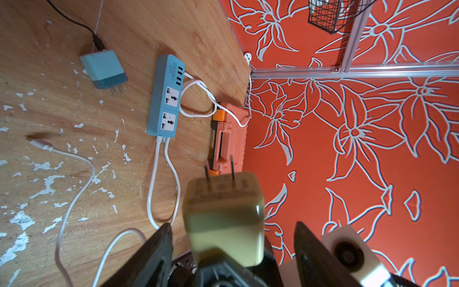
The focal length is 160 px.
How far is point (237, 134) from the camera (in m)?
0.602
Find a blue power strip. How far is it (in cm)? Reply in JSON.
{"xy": [169, 72], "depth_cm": 32.9}
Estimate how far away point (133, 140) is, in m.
0.310
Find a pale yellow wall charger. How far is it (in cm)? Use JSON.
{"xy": [223, 201], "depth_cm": 7.5}
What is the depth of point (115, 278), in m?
0.061
